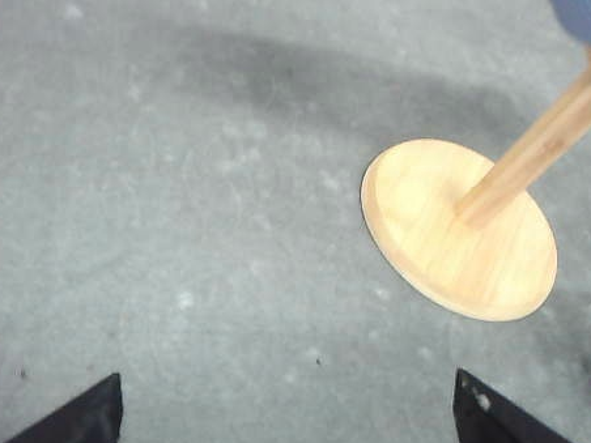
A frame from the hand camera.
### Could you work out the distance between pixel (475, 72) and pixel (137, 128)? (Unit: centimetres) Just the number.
34.3

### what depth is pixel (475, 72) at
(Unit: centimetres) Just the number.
57.5

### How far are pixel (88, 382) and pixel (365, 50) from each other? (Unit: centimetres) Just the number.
37.6

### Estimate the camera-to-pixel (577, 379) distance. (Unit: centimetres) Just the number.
38.5

